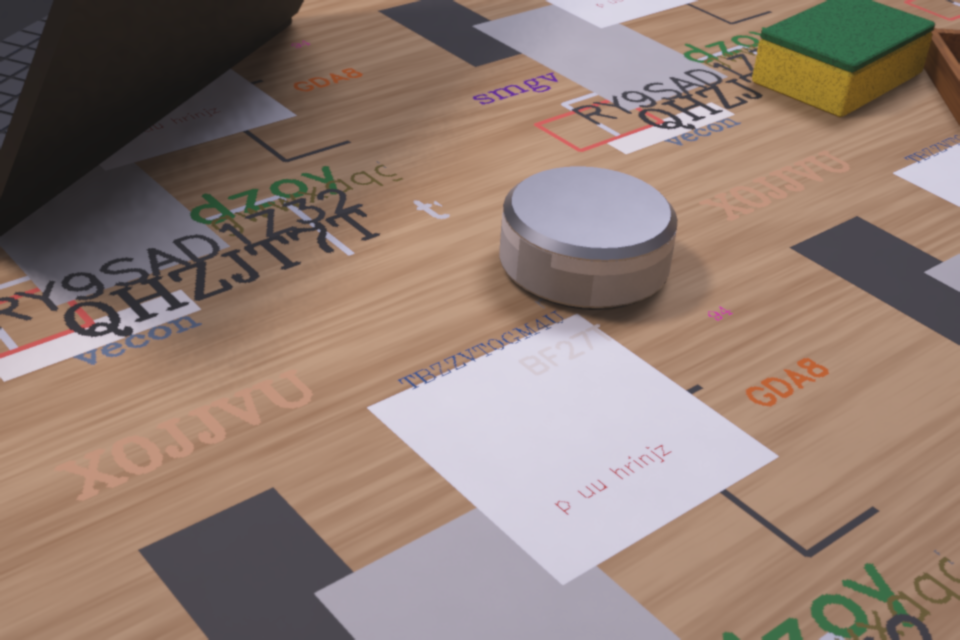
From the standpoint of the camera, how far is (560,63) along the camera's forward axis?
84.0cm

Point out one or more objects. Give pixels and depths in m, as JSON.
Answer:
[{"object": "sponge", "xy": [842, 53], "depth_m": 0.788}]

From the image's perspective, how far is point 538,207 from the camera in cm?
61.9

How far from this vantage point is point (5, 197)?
0.607 m

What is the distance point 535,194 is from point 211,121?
0.735 ft

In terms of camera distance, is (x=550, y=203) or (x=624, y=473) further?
(x=550, y=203)

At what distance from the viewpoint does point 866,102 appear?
0.812 m

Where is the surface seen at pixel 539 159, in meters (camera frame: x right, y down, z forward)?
(0.034, -0.091, 0.732)

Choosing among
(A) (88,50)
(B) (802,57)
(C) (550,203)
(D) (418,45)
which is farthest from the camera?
(D) (418,45)

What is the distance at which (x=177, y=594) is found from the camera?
455 millimetres

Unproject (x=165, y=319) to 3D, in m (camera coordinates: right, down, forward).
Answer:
(-0.143, 0.000, 0.587)

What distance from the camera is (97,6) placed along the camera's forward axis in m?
0.551

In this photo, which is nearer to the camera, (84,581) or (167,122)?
(84,581)

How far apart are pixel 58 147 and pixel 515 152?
9.89 inches

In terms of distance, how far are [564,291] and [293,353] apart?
0.425 feet

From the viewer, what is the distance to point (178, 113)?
75.3cm

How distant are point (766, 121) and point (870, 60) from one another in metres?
0.074

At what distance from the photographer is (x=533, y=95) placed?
0.799 meters
